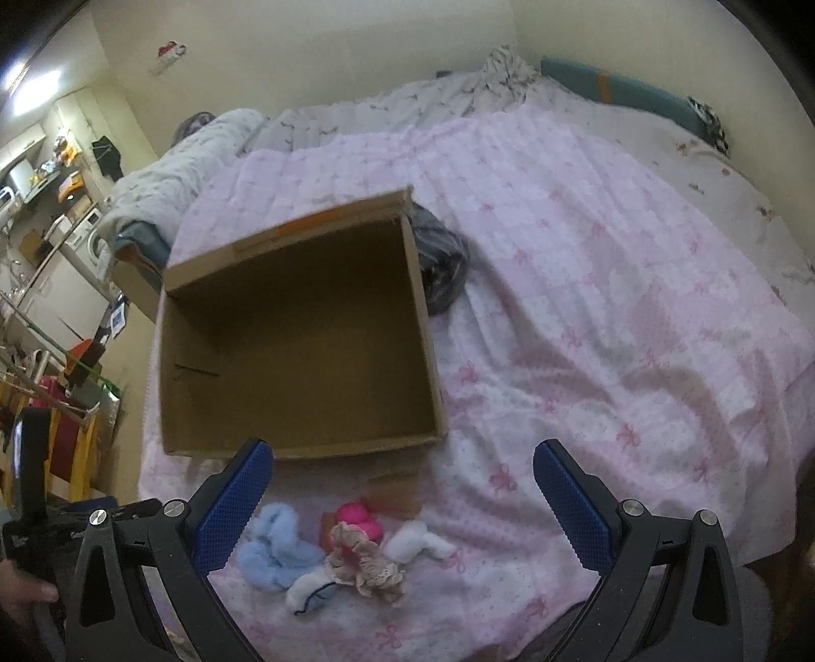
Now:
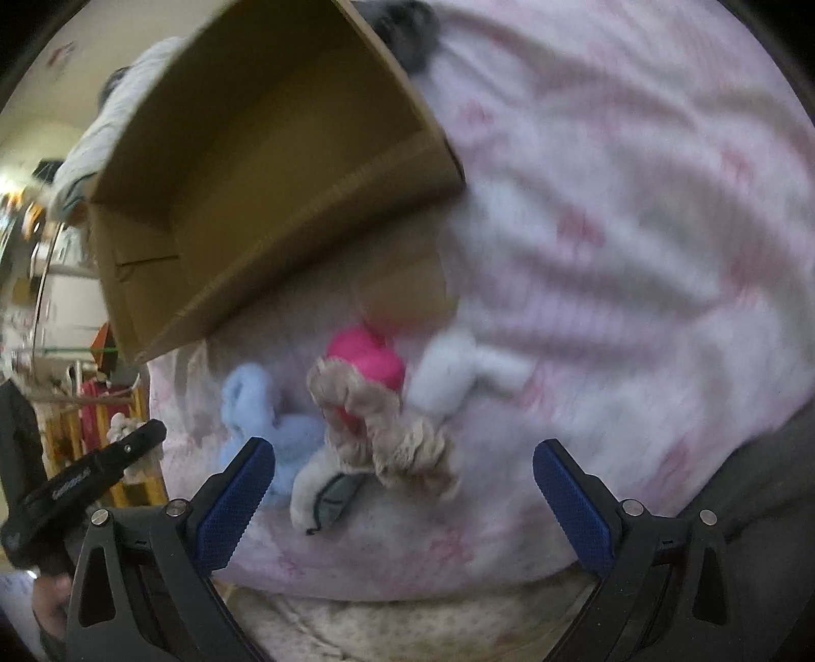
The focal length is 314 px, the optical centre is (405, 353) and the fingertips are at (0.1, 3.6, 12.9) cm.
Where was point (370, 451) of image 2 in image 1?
[356, 574]
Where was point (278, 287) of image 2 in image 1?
[308, 461]
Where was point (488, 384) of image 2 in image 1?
[429, 553]
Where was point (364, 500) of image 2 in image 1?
[335, 601]
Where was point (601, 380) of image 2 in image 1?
[496, 559]
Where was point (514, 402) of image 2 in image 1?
[442, 564]
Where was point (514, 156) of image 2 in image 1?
[480, 420]
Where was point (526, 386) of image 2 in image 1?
[451, 557]
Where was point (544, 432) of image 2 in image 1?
[456, 581]
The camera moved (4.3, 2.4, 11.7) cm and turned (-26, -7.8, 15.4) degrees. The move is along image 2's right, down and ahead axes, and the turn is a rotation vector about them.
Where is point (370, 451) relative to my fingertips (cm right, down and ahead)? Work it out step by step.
Same point in image 1: (356, 574)
Lens distortion: noticeable, but triangulation still works here
Without the rotation = (356, 574) rotated by (26, 7.8, -15.4) degrees = (437, 403)
Parallax in x = 437 - 370 = 67 px
Pixels from centre = 437 - 405 = 32 px
Depth = (focal length * move right - pixels from centre * move ahead) / parallax = (314 * 4.3 - 32 * 11.7) / 67 = (1350.2 - 374.4) / 67 = 975.8 / 67 = 14.6 cm
Right of the camera ~ -1.7 cm
Down from the camera ~ 4.8 cm
Offset = (right, down, depth) - fingertips = (-1.7, 4.8, 14.6) - (0.1, 3.6, 12.9) = (-1.8, 1.2, 1.7) cm
If I closed now, would that point be between the fingertips? maybe
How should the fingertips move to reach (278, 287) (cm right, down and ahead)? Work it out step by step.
Same point in image 1: (308, 461)
Lens distortion: small
Without the rotation = (308, 461) rotated by (26, 7.8, -15.4) degrees = (368, 329)
Parallax in x = 368 - 278 = 90 px
Pixels from centre = 368 - 405 = -37 px
Depth = (focal length * move right - pixels from centre * move ahead) / parallax = (314 * 4.3 - (-37) * 11.7) / 90 = (1350.2 - (-432.9)) / 90 = 1783.1 / 90 = 19.8 cm
Right of the camera ~ -8.6 cm
Down from the camera ~ -4.4 cm
Offset = (right, down, depth) - fingertips = (-8.6, -4.4, 19.8) - (0.1, 3.6, 12.9) = (-8.7, -8.0, 6.9) cm
If I closed now, would that point be between the fingertips? no
